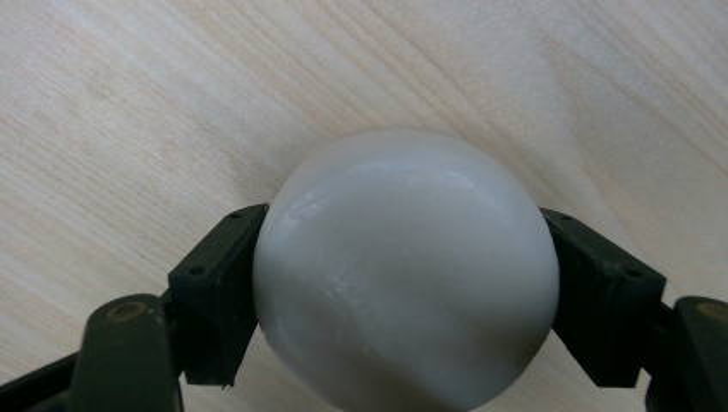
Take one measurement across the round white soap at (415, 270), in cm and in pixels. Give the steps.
True size: about 5.9 cm
Edges: (254, 270), (557, 270)
Size in pixels = 557 - 254 = 303 px
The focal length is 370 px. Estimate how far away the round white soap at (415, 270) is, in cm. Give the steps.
Distance from the camera = focal length * true size / size in pixels = 370 * 5.9 / 303 = 7.2 cm
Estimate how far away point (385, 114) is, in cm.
9.8
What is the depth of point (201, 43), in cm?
9.4
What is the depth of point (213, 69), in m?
0.096
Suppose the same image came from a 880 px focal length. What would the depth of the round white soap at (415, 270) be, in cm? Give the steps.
Distance from the camera = focal length * true size / size in pixels = 880 * 5.9 / 303 = 17.1 cm
